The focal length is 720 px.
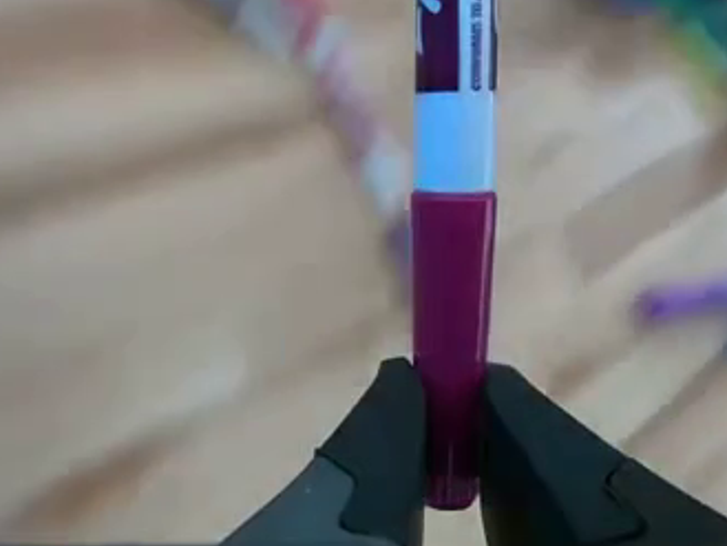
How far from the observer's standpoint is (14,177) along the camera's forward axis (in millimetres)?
263

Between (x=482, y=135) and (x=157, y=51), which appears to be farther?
(x=157, y=51)

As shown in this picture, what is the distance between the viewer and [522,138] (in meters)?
0.416

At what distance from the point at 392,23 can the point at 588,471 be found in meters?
0.348

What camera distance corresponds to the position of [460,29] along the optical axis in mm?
89

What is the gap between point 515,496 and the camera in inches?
3.02

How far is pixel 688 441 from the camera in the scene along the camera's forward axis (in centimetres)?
43.5

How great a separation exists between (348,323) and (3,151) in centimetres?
15.3

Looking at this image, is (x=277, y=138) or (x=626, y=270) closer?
(x=277, y=138)

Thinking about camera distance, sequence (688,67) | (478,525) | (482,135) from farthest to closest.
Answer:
(688,67), (478,525), (482,135)

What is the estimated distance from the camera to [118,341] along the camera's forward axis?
269 millimetres

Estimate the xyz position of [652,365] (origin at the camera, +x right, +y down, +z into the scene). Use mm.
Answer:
(179, 57, 433)

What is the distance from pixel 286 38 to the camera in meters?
0.342

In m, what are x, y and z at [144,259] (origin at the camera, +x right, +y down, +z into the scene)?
(-0.085, -0.005, 0.282)

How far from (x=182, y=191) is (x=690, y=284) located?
0.346m

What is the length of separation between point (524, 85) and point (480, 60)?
35.9 centimetres

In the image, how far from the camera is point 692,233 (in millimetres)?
490

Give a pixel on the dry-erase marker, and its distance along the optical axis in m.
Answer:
(454,206), 0.093 m
